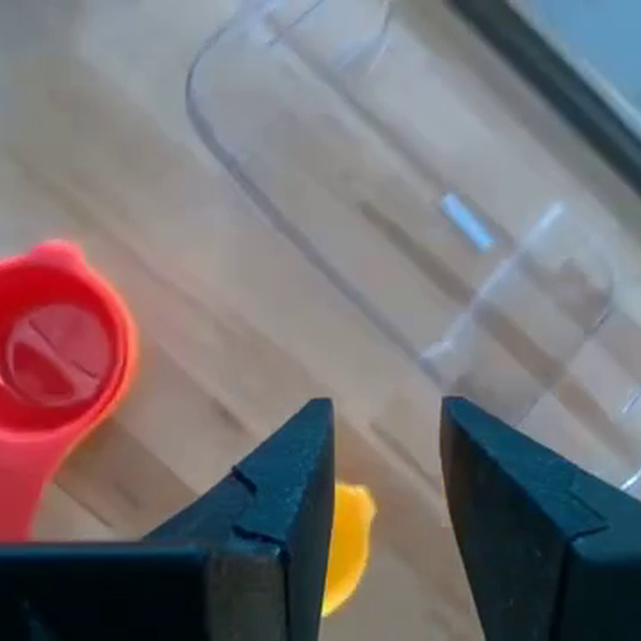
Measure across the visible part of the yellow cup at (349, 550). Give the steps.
True size ≈ 5.8 cm
Edges: (344, 603), (356, 486)
Apparent size = √((356 − 344)² + (603 − 486)²) = 118 px
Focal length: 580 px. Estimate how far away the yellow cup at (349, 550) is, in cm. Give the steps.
Depth = focal length × true size / apparent size = 580 × 5.8 / 118 = 28.5 cm
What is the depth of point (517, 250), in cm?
35.7
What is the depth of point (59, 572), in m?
0.035
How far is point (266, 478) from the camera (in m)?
0.072
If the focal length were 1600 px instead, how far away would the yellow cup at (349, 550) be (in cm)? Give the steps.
Depth = focal length × true size / apparent size = 1600 × 5.8 / 118 = 78.6 cm
